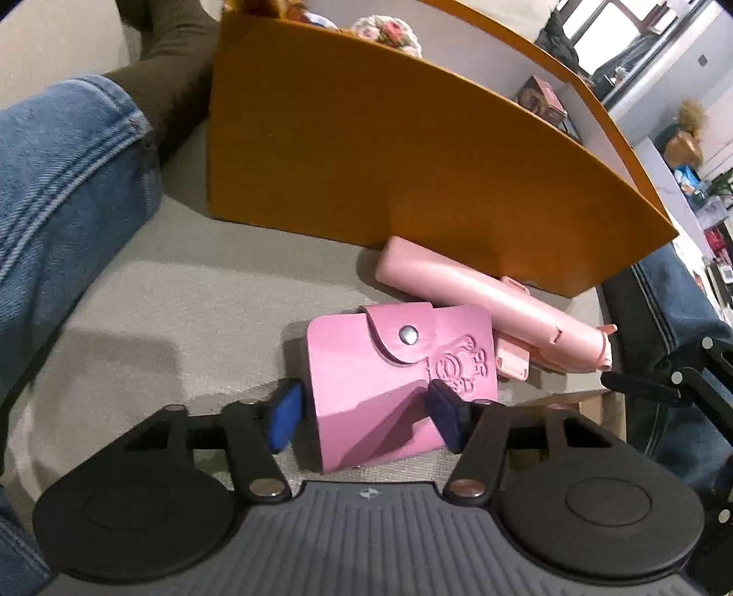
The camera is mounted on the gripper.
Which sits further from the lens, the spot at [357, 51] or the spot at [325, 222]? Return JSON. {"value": "spot at [325, 222]"}
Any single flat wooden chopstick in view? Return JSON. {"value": false}
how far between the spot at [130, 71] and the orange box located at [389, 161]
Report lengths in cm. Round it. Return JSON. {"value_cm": 19}
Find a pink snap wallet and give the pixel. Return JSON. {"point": [393, 367]}
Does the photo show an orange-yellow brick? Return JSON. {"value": false}
